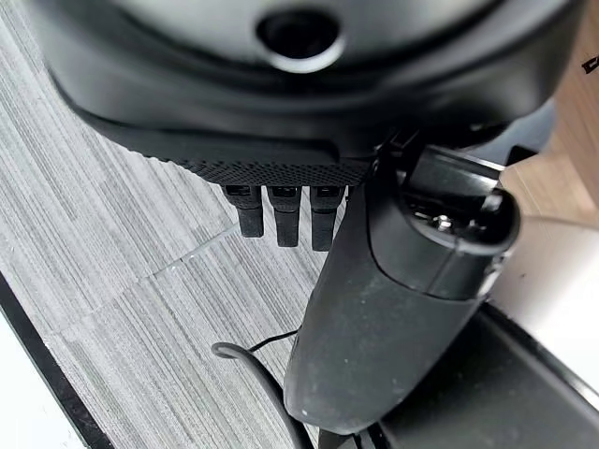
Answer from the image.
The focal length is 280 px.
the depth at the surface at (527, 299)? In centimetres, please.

7.8

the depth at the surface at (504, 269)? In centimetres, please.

7.7

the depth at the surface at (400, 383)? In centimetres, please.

7.7

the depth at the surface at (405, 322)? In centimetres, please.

6.9

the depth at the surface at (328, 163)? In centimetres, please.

6.6

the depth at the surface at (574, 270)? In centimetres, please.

7.7

